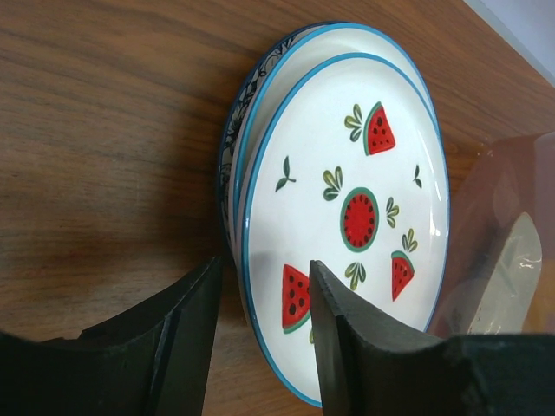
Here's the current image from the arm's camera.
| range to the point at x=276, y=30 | 22 cm. |
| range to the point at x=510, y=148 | 44 cm. |
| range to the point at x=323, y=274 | 12 cm. |
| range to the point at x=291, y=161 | 18 cm. |
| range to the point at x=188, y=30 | 18 cm. |
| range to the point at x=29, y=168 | 15 cm. |
